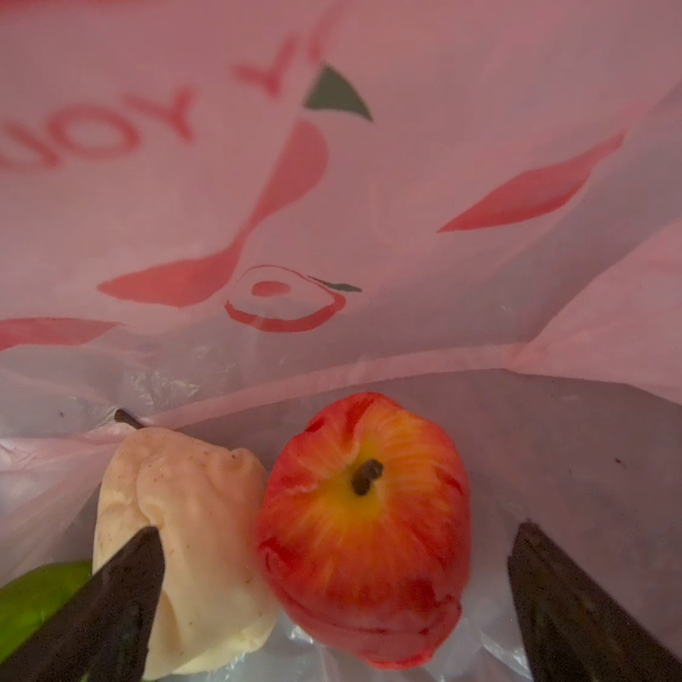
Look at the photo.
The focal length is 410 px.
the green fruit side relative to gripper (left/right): left
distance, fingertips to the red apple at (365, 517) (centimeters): 2.6
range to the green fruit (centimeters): 14.5
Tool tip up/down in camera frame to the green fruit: down
